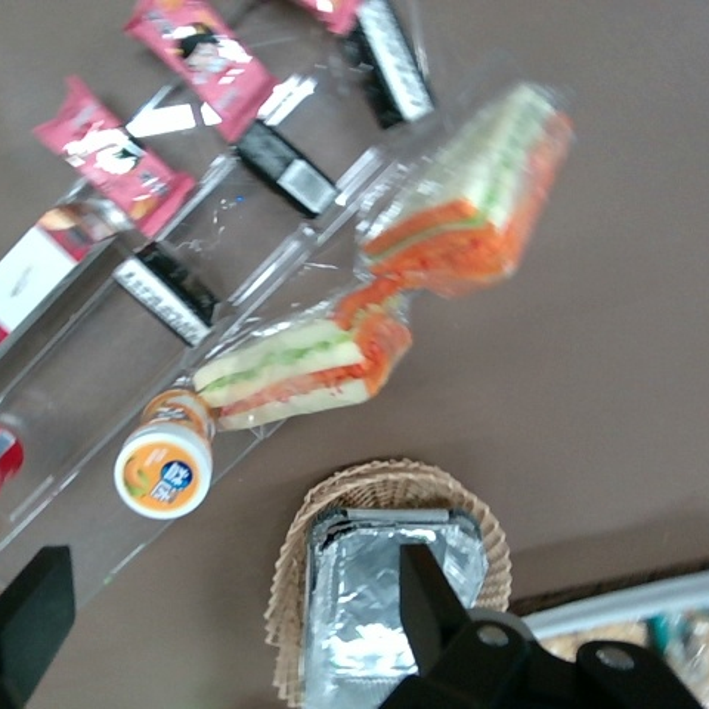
* **fingertips to the red-and-green sandwich at (293,370):** 18mm right, 24mm up, 165mm forward
